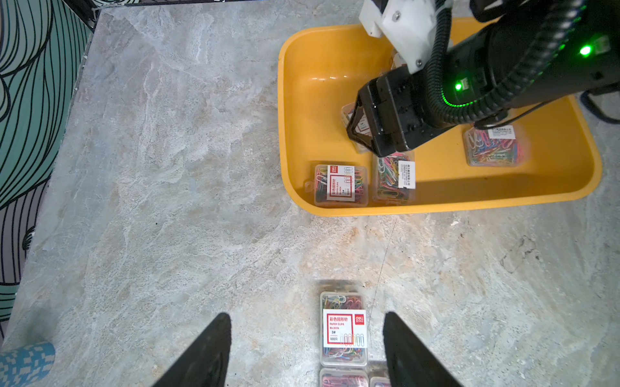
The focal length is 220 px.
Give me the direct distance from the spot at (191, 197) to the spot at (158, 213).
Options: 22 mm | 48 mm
48 mm
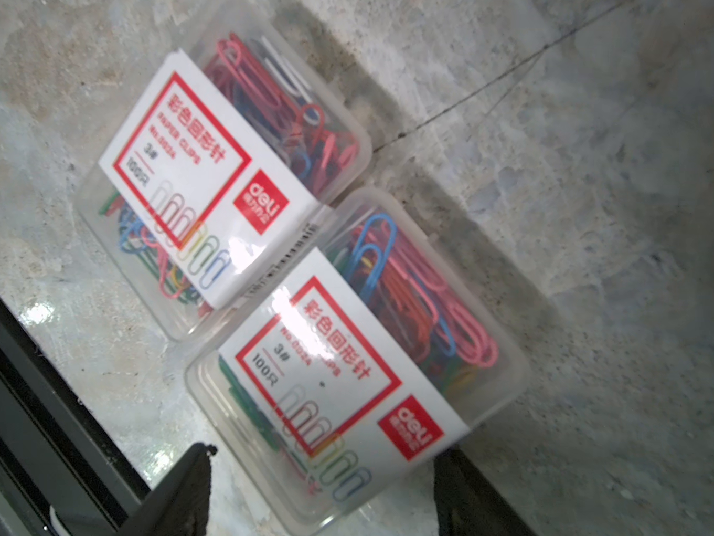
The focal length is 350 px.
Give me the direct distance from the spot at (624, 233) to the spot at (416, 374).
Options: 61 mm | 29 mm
61 mm
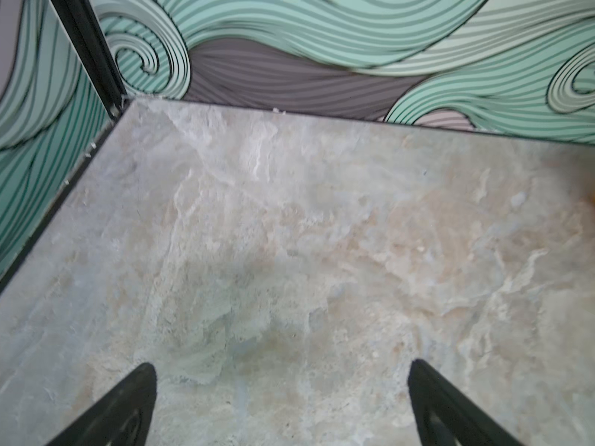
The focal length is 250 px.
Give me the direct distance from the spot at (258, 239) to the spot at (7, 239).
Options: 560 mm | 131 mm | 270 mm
270 mm
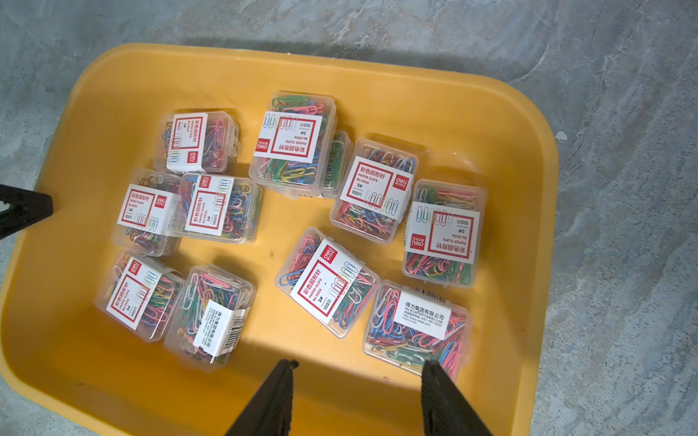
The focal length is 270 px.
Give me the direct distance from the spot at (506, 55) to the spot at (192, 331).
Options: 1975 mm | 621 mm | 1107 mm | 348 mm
348 mm
